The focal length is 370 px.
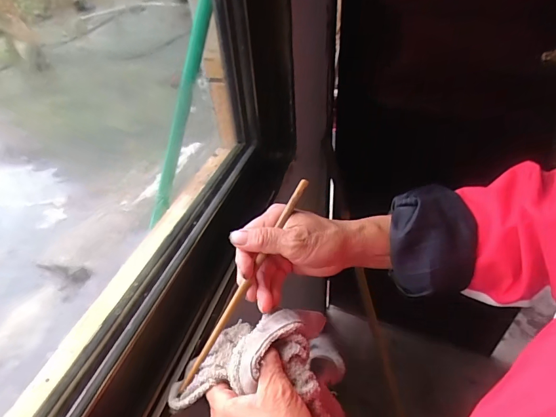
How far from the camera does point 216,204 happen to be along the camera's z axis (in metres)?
0.424

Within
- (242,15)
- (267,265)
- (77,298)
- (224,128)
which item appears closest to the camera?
(267,265)

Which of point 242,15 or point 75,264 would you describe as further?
point 75,264

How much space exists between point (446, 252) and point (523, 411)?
5.14 inches

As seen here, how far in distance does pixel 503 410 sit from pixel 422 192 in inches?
7.10

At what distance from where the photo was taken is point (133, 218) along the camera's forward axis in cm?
224.1

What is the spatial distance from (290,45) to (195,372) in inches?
16.64

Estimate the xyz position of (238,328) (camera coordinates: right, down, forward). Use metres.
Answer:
(-0.037, 0.111, 0.341)

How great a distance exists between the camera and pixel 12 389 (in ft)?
4.740

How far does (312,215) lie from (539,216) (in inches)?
7.16

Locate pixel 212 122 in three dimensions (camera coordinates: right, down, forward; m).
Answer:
(-0.111, -0.145, 0.624)

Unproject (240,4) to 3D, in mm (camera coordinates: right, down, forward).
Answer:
(-44, -239, 432)

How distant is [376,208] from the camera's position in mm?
1107

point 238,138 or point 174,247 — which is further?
point 238,138

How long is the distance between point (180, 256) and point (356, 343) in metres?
1.190

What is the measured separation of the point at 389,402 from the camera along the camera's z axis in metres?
1.256

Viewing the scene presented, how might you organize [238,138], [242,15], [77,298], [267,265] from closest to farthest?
[267,265], [242,15], [238,138], [77,298]

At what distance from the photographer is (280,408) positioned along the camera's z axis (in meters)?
0.258

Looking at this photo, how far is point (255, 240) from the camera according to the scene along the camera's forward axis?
1.067ft

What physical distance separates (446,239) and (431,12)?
0.559m

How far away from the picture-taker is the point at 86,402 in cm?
27.4

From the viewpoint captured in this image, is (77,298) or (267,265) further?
(77,298)

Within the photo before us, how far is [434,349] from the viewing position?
1351 millimetres
